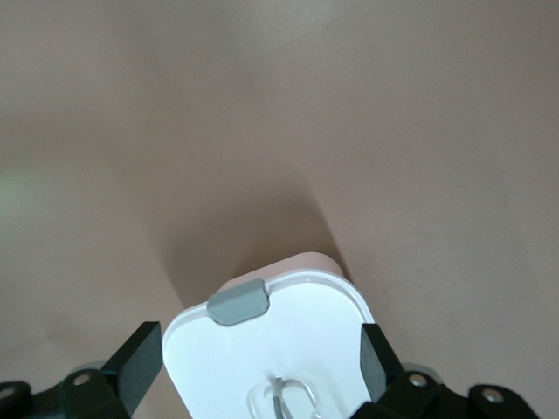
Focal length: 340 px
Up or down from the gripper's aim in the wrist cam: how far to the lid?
Approximately 9.7 cm down.
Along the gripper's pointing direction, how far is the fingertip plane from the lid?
Still 18.2 cm.
